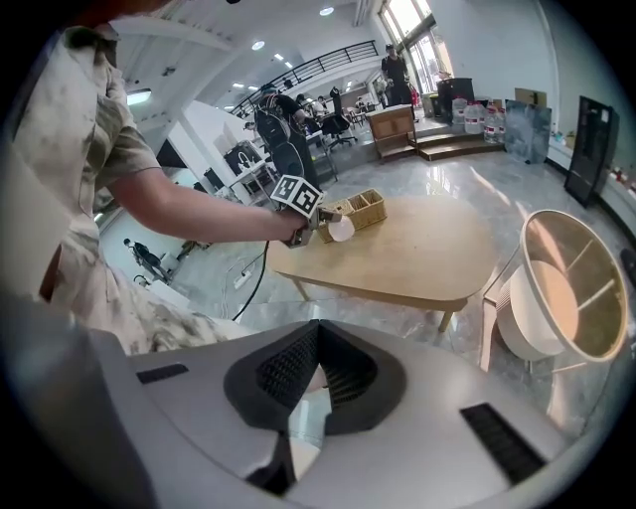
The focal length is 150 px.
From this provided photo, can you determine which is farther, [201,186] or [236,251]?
[201,186]

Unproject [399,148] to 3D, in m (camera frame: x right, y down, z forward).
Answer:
(1.339, -1.685, 2.078)

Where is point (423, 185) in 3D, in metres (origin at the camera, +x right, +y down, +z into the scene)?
(1.155, -0.709, 1.412)

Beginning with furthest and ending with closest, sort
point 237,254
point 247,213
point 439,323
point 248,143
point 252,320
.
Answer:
1. point 248,143
2. point 237,254
3. point 252,320
4. point 439,323
5. point 247,213

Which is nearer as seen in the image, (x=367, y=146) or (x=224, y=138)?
(x=367, y=146)

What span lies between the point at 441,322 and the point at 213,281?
2598 mm

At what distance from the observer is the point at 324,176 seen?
2.573m

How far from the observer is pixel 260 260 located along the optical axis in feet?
5.727

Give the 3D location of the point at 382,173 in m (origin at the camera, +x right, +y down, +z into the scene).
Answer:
(0.897, -1.095, 1.960)

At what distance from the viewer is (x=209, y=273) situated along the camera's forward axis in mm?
2214

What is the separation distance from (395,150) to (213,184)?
3.987 meters

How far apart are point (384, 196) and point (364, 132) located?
292.3 cm

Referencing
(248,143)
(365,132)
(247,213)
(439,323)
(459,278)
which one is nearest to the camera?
(247,213)

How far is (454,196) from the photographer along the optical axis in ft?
3.674

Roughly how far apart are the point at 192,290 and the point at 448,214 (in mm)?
3330

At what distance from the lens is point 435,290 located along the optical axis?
35.2 centimetres

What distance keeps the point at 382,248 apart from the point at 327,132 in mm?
3111

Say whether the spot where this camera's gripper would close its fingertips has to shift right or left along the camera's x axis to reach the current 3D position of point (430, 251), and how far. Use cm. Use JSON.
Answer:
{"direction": "right", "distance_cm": 37.2}

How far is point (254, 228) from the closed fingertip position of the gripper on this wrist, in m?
0.254

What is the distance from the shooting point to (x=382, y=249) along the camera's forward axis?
1.740 ft

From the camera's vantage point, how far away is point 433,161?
1.647 metres

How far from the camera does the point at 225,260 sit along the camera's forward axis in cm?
222.6

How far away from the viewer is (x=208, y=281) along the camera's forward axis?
204.9cm

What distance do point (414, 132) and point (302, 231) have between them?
2572 mm

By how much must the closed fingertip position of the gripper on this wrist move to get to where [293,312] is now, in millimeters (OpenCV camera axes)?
(-193, 430, 976)

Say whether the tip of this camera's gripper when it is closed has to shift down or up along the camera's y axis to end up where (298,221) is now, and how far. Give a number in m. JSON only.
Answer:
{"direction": "up", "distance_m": 0.119}

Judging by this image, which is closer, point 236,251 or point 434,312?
point 434,312
